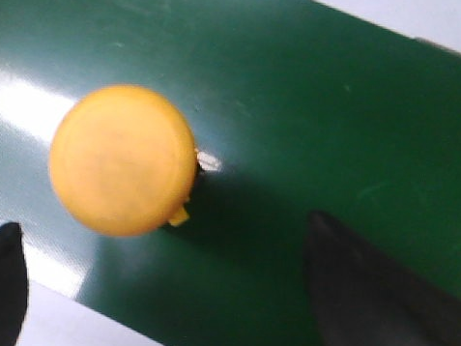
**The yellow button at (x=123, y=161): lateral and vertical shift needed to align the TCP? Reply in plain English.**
In the wrist camera view, aligning the jaws with the yellow button at (x=123, y=161) takes a move of 1.1 centimeters to the left and 2.8 centimeters up.

